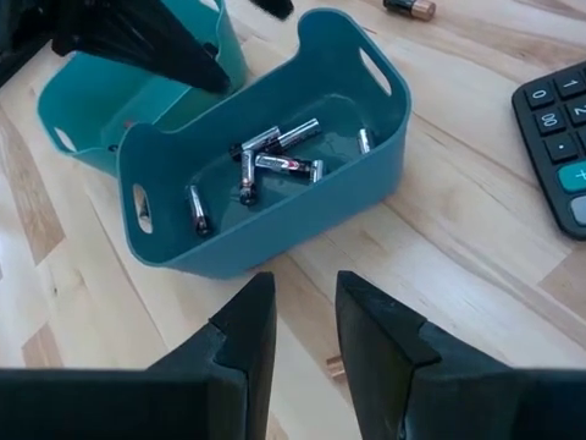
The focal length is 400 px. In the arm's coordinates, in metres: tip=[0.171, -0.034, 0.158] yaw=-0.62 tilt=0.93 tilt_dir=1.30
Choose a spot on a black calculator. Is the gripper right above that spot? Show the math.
Black calculator: pixel (581, 108)
Where the gripper would land: (395, 372)
Offset right in the image ≈ 0.136 m
Offset up in the image ≈ 0.143 m
Image right, in the arm's axes = (cos(yaw), sin(yaw)) = (cos(-0.62), sin(-0.62)) = (0.814, -0.581)
Image up, in the arm's axes = (-sin(yaw), cos(yaw)) = (0.581, 0.814)
Move = offset right * image right + offset up * image up = 0.136 * (0.814, -0.581) + 0.143 * (0.581, 0.814) = (0.194, 0.037) m
Goal = tip + move = (0.171, -0.034) + (0.194, 0.037) = (0.365, 0.003) m
Distance to move = sqrt(0.194^2 + 0.037^2) = 0.197 m
Lined up (within 0.02 m)? 0.197 >= 0.02, so no
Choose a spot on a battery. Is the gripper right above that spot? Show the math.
Battery: pixel (248, 190)
Where the gripper would land: (395, 372)
Offset right in the image ≈ -0.093 m
Offset up in the image ≈ 0.146 m
Image right, in the arm's axes = (cos(yaw), sin(yaw)) = (cos(-0.62), sin(-0.62)) = (0.814, -0.581)
Image up, in the arm's axes = (-sin(yaw), cos(yaw)) = (0.581, 0.814)
Move = offset right * image right + offset up * image up = -0.093 * (0.814, -0.581) + 0.146 * (0.581, 0.814) = (0.009, 0.173) m
Goal = tip + move = (0.171, -0.034) + (0.009, 0.173) = (0.180, 0.139) m
Distance to move = sqrt(0.009^2 + 0.173^2) = 0.173 m
Lined up (within 0.02 m)? 0.173 >= 0.02, so no
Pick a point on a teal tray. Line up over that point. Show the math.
Teal tray: pixel (324, 87)
Where the gripper would land: (395, 372)
Offset right in the image ≈ -0.021 m
Offset up in the image ≈ 0.228 m
Image right, in the arm's axes = (cos(yaw), sin(yaw)) = (cos(-0.62), sin(-0.62)) = (0.814, -0.581)
Image up, in the arm's axes = (-sin(yaw), cos(yaw)) = (0.581, 0.814)
Move = offset right * image right + offset up * image up = -0.021 * (0.814, -0.581) + 0.228 * (0.581, 0.814) = (0.115, 0.198) m
Goal = tip + move = (0.171, -0.034) + (0.115, 0.198) = (0.286, 0.164) m
Distance to move = sqrt(0.115^2 + 0.198^2) = 0.229 m
Lined up already (within 0.02 m)? 0.229 >= 0.02, so no
